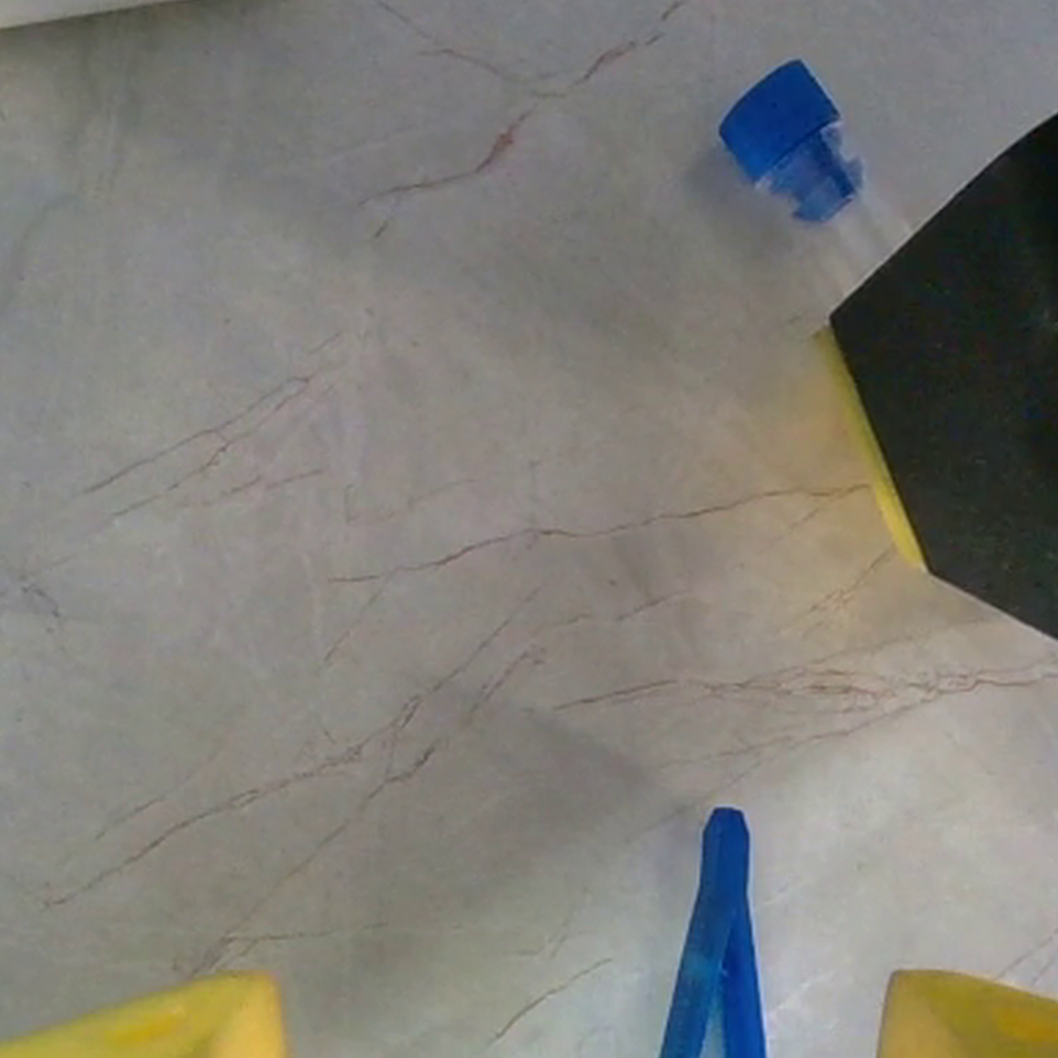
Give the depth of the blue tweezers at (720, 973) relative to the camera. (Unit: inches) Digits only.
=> 6
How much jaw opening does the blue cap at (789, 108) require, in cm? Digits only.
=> 1
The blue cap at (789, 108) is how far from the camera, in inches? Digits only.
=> 6
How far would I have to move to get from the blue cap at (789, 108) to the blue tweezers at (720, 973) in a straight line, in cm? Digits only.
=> 12
